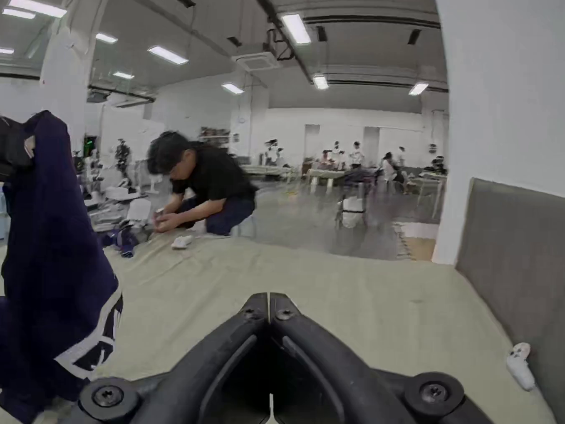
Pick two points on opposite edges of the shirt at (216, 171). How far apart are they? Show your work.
True span: about 29.8 cm
Endpoints: (211, 199), (221, 149)
Span in pixels = sqrt((221 - 211)^2 + (199 - 149)^2) = 51 px
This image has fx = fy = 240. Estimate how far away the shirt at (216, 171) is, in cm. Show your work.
Depth = focal length * true span / span in pixels = 240 * 29.8 / 51 = 140.2 cm
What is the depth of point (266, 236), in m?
2.712
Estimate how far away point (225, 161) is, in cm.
135.6
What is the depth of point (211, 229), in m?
1.291
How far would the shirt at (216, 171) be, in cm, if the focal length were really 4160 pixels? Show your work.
Depth = focal length * true span / span in pixels = 4160 * 29.8 / 51 = 2430.7 cm
